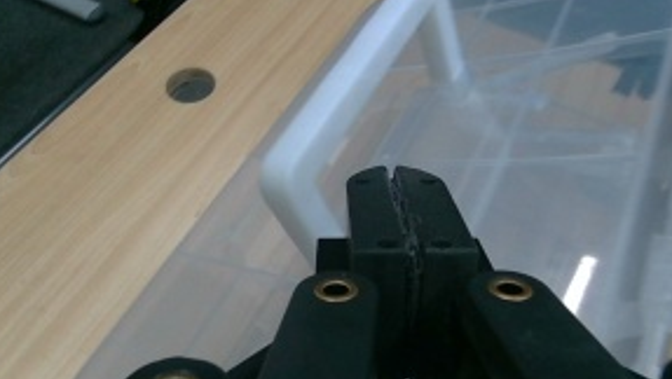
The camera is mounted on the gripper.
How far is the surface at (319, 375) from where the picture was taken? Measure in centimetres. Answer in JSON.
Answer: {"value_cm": 5.9}
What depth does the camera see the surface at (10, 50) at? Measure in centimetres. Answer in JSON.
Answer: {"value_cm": 149.5}
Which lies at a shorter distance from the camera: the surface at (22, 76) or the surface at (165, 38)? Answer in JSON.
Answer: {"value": "surface at (165, 38)"}
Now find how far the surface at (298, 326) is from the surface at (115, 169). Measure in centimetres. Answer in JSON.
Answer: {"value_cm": 44.4}
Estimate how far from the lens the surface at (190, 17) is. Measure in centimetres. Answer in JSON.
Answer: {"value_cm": 58.3}
